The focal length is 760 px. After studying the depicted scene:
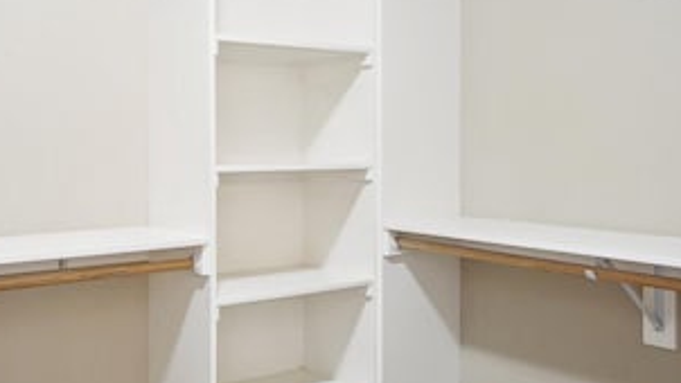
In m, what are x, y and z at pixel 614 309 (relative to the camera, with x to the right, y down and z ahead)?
(0.80, 0.35, 2.39)

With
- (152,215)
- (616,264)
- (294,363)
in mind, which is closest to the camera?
(616,264)

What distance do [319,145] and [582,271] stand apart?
103 cm

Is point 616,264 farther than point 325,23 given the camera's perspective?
No

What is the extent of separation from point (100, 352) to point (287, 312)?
2.38ft

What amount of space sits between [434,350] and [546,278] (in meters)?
0.47

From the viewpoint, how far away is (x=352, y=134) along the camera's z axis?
260cm

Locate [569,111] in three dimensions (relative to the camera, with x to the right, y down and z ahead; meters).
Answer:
(0.71, -0.25, 2.48)

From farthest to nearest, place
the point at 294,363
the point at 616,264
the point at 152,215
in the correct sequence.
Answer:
the point at 294,363, the point at 152,215, the point at 616,264

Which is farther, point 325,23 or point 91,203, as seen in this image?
point 325,23

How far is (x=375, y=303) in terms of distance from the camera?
254cm

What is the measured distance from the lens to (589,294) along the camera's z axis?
96.4 inches

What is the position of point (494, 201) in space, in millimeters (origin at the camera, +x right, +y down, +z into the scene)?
(520, 33, 2692)

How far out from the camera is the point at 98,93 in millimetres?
2291

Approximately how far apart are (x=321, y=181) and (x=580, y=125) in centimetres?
88

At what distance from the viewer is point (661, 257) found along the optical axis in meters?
1.85

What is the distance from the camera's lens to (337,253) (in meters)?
2.69

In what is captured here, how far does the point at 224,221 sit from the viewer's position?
2.62 meters

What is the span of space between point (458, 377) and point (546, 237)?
85cm

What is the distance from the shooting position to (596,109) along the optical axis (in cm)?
241

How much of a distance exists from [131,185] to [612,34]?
153 cm

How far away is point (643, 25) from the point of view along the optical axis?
228 cm

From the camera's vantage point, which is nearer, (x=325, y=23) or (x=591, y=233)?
(x=591, y=233)
